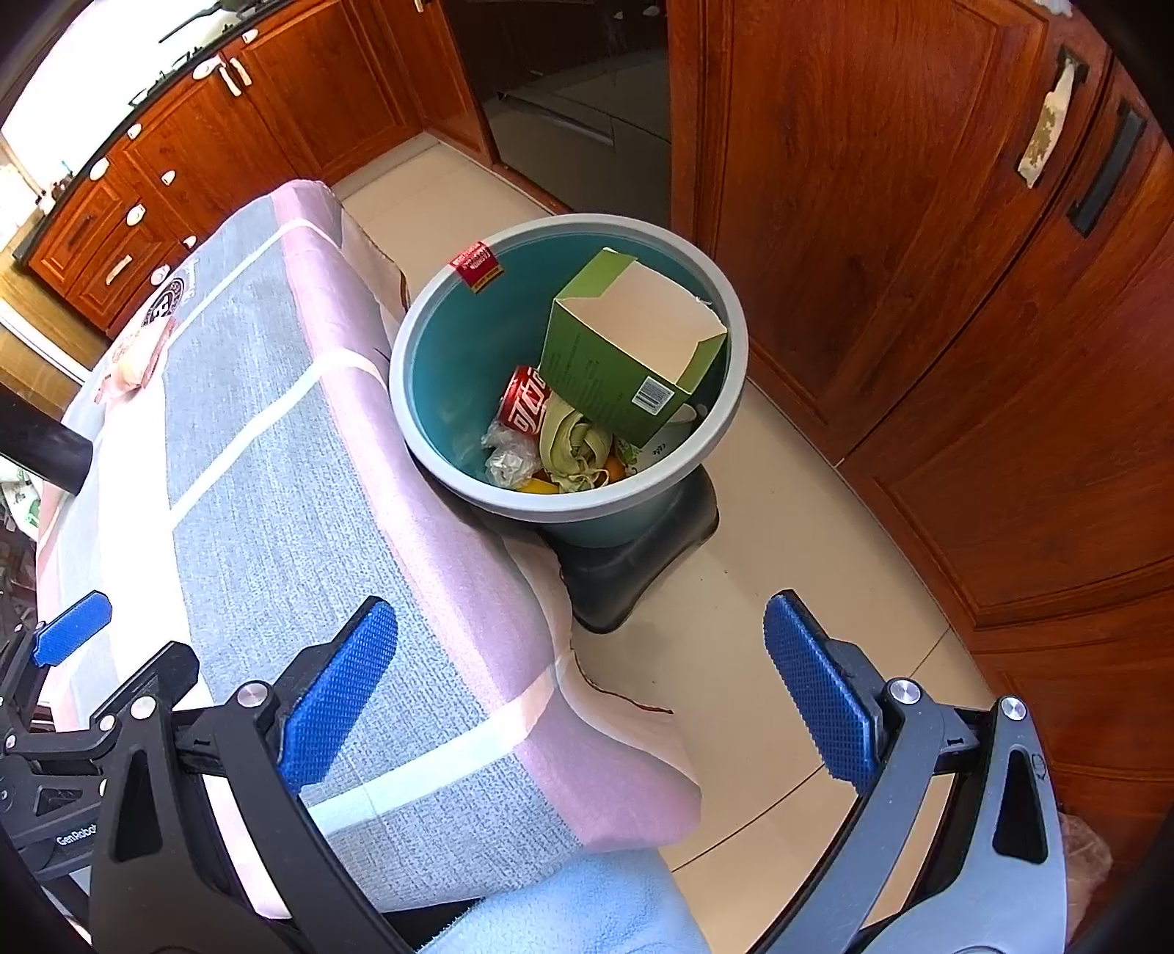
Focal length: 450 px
> is the green carton at [629, 346] too wide for a gripper opening of 130 mm? Write 1 for yes and 0 for no.
0
> where is the green carton at [629, 346] relative to the red can at [523, 398] in camera left/right, up/down, forward/back terms?
right by 73 mm, up by 10 mm and back by 119 mm
